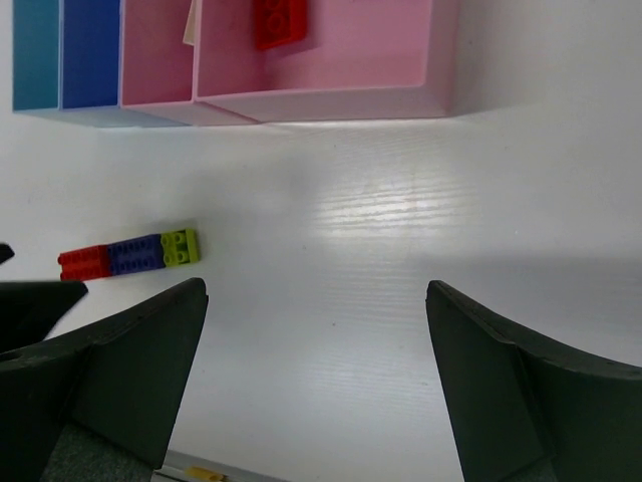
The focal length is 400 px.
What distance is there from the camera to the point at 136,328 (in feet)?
0.320

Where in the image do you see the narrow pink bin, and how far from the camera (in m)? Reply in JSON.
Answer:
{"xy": [155, 50], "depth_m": 0.300}

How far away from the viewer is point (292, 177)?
1.001 ft

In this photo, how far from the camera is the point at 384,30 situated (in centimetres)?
26.2

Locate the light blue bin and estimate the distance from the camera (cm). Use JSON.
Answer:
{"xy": [34, 50], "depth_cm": 34.6}

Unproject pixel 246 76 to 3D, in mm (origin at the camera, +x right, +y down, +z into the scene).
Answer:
(-61, -117, 286)

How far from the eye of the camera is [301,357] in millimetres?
311

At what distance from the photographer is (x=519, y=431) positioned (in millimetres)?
76

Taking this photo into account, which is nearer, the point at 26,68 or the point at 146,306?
the point at 146,306

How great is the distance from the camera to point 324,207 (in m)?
0.294

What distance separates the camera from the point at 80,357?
3.04 inches

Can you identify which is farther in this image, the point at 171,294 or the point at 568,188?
the point at 568,188

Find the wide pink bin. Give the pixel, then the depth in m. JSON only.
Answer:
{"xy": [400, 60], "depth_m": 0.259}

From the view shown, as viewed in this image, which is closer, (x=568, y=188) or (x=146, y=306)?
(x=146, y=306)

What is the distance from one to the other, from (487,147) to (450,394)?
0.171 m

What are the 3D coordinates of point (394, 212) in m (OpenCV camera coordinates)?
(0.044, -0.018, 0.270)

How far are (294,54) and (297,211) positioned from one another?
11.7cm

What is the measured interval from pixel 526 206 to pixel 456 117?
6.9 cm

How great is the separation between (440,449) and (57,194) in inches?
18.58

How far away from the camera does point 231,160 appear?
1.085 ft
